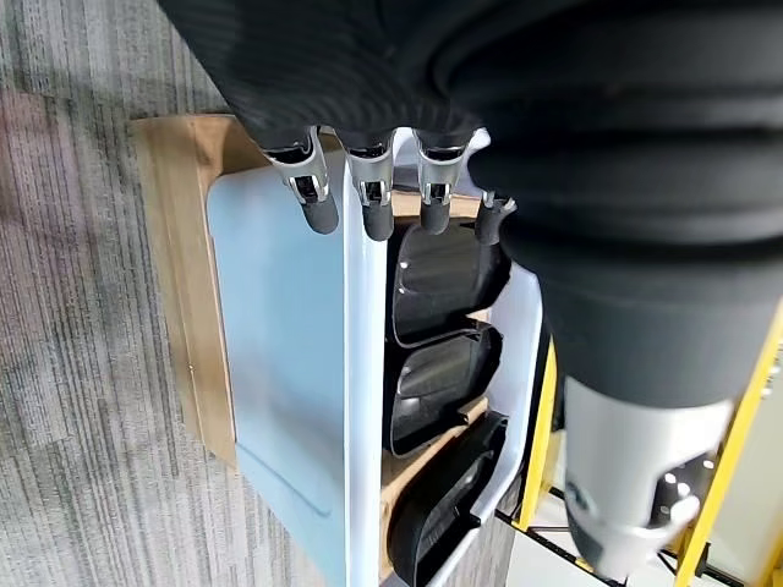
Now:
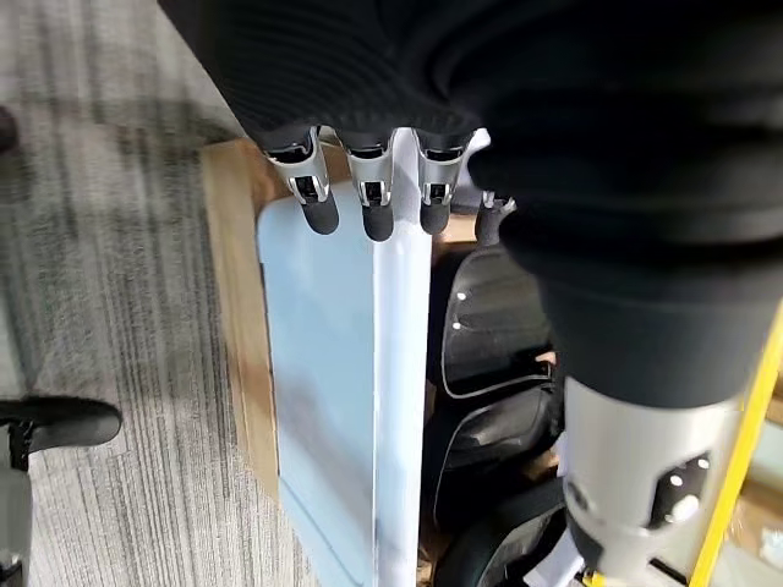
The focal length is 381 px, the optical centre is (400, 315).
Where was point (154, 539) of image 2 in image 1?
[103, 524]
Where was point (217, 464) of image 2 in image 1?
[164, 443]
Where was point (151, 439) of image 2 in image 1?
[92, 422]
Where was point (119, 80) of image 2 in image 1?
[43, 47]
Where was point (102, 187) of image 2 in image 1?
[28, 160]
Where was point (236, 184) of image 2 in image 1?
[180, 159]
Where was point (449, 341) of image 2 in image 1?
[397, 303]
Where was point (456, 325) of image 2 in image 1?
[402, 290]
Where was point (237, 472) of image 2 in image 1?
[186, 450]
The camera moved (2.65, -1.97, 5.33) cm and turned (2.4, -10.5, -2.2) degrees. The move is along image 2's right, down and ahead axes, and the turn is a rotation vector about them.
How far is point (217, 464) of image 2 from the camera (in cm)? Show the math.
Match in image 1: (164, 443)
Lens distortion: small
With the camera's turn undone = (164, 443) rotated by (-2.4, 10.5, 2.2) degrees = (245, 441)
Disparity in x = 245 − 217 = 28 px
Pixels from centre = 245 − 400 = -155 px
Depth = (focal length × move right − pixels from centre × move ahead) / disparity = (381 × 2.65 − (-155) × 5.33) / 28 = (1009.65 − (-826.15)) / 28 = 1835.8 / 28 = 65.6 cm
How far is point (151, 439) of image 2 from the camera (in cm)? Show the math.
Match in image 1: (92, 422)
Lens distortion: small
With the camera's turn undone = (92, 422) rotated by (-2.4, 10.5, 2.2) degrees = (187, 416)
Disparity in x = 187 − 151 = 36 px
Pixels from centre = 187 − 400 = -213 px
Depth = (focal length × move right − pixels from centre × move ahead) / disparity = (381 × 2.65 − (-213) × 5.33) / 36 = (1009.65 − (-1135.29)) / 36 = 2144.94 / 36 = 59.6 cm
